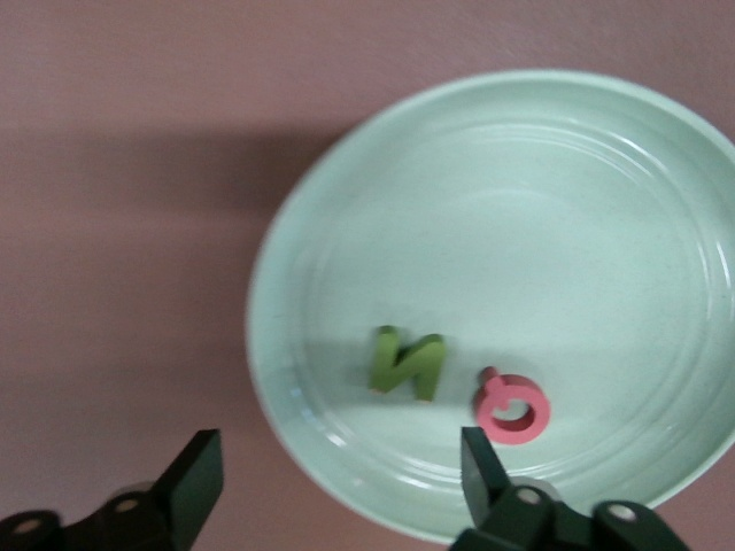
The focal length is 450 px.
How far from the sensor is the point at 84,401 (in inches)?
8.53

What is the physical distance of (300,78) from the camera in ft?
0.54

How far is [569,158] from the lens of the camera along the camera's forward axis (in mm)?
163

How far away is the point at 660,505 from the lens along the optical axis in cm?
21.8

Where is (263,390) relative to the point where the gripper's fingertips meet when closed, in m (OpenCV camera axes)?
(-0.033, -0.014, 0.017)

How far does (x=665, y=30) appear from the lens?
15.2cm

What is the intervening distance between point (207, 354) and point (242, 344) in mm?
18

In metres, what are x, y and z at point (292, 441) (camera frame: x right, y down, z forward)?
(-0.033, 0.070, 0.189)

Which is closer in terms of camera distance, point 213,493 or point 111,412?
point 213,493

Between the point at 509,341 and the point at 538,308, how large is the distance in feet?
0.06

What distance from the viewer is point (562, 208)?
170 mm

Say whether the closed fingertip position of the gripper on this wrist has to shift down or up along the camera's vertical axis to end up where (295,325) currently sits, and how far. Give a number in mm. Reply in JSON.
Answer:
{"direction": "up", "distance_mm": 40}

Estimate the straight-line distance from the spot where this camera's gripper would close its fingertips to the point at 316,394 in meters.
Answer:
0.04

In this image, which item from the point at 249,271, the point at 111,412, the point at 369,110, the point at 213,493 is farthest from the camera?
the point at 111,412

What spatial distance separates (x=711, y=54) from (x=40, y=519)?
240mm

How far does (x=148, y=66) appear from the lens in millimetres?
164

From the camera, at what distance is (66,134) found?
0.17 meters

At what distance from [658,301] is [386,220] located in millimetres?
115

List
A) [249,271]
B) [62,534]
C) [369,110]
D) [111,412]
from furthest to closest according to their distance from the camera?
[111,412], [249,271], [369,110], [62,534]

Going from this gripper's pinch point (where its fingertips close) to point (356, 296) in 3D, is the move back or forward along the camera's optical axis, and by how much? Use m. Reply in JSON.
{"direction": "forward", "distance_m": 0.024}

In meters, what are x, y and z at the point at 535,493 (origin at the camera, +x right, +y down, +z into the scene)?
(0.039, 0.051, 0.105)

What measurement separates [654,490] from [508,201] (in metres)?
0.14

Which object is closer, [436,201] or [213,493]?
[213,493]

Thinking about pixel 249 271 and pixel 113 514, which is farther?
pixel 249 271

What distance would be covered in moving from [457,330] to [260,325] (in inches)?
3.23

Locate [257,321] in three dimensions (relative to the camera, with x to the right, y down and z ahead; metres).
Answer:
(-0.043, 0.017, 0.171)

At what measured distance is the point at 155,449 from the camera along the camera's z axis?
22.4 centimetres
